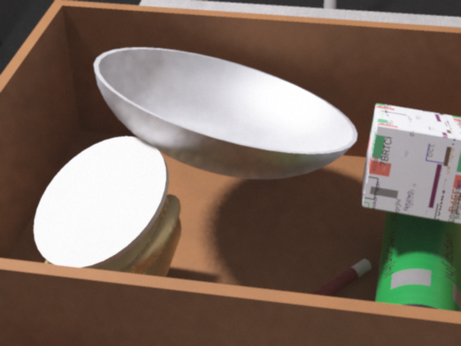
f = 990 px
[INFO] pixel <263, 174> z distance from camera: 60.5 cm
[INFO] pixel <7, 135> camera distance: 68.3 cm
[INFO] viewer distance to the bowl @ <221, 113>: 72.3 cm
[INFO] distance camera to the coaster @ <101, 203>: 59.8 cm
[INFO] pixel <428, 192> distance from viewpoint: 60.2 cm
